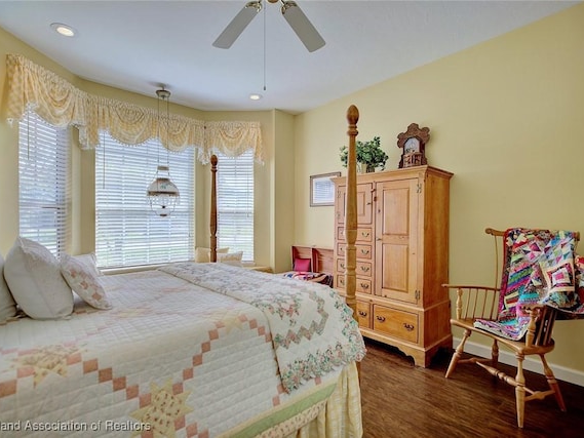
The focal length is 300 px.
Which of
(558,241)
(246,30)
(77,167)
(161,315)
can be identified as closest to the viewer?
(161,315)

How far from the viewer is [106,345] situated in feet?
3.46

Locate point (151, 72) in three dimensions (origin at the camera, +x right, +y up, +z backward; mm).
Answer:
(-1493, 1558, -3193)

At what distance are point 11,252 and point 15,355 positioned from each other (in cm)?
53

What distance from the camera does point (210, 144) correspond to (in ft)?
14.0

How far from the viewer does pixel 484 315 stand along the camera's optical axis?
2693mm

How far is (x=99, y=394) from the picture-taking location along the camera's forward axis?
3.17 ft

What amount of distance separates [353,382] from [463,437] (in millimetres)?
724

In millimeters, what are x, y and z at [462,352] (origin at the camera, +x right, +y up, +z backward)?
(1433, -1122, -2530)

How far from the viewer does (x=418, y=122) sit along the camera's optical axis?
312 centimetres

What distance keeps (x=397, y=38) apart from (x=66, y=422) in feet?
10.4

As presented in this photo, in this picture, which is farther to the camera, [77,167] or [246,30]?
[77,167]

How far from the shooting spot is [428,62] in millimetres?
3005

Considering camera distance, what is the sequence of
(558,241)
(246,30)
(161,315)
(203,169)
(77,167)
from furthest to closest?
(203,169) > (77,167) > (246,30) > (558,241) > (161,315)

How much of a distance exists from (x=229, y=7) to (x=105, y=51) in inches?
55.0

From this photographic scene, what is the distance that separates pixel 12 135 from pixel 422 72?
3846mm

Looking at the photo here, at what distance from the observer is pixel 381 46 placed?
2703 mm

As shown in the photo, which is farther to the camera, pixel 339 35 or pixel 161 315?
pixel 339 35

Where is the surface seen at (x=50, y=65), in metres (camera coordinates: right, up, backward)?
(-2.36, 1.51, -2.94)

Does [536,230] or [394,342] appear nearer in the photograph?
[536,230]

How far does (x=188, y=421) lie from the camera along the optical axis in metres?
1.11

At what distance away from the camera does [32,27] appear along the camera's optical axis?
244cm

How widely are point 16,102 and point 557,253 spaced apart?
433 cm
